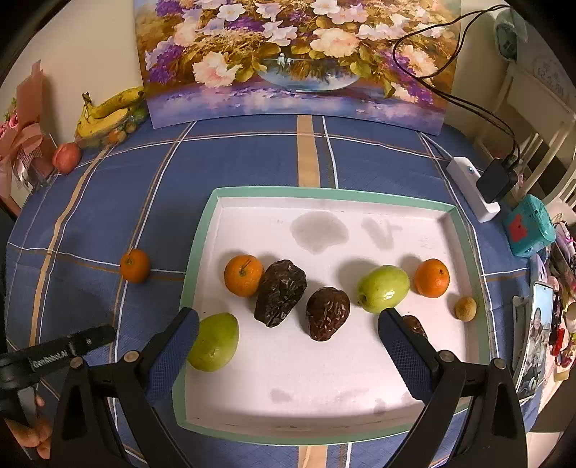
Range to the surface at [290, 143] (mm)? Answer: 292mm.
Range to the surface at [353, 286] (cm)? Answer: 19.9cm.
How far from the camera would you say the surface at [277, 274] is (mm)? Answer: 170mm.
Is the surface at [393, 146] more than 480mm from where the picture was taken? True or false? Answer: False.
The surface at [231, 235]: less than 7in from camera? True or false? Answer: False.
